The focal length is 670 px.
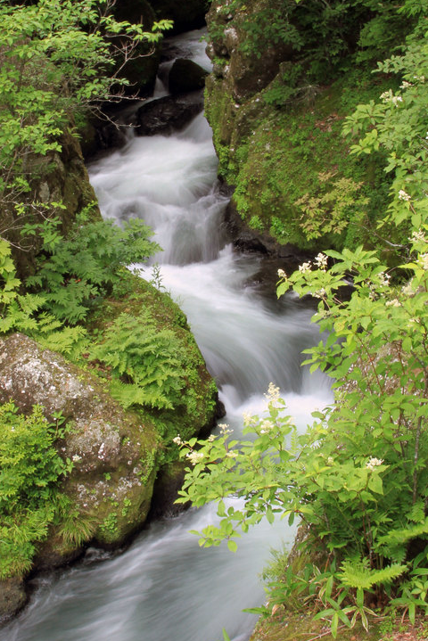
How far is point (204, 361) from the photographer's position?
809 centimetres

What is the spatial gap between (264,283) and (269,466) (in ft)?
23.3

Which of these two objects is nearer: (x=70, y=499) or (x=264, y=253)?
(x=70, y=499)

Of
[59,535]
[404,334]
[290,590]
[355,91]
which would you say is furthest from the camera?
[355,91]

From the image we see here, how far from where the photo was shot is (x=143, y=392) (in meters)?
6.85

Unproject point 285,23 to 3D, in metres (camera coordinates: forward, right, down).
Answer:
(10.15, 1.10, -4.58)

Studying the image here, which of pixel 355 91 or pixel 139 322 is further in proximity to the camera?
pixel 355 91

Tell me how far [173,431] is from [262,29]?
6.73m

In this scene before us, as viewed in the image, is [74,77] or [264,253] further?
[264,253]

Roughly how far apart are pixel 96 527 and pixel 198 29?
15.8 metres

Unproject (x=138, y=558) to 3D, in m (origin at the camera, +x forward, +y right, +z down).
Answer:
(6.48, -0.73, 2.26)

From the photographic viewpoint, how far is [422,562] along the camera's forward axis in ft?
12.9

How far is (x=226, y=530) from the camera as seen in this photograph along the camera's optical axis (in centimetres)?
345

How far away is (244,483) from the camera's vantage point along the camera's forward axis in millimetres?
3496

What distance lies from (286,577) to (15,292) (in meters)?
4.24

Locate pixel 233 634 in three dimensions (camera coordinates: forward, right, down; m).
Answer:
(5.80, 0.15, 2.62)

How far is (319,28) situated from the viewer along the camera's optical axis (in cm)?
1010

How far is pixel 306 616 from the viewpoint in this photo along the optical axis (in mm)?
3957

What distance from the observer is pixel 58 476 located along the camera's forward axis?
6.22m

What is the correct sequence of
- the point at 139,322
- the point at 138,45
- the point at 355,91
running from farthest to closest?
the point at 138,45 → the point at 355,91 → the point at 139,322

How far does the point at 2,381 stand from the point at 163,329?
6.25 ft

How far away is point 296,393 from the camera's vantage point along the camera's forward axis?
8720mm

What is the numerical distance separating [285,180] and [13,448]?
620cm
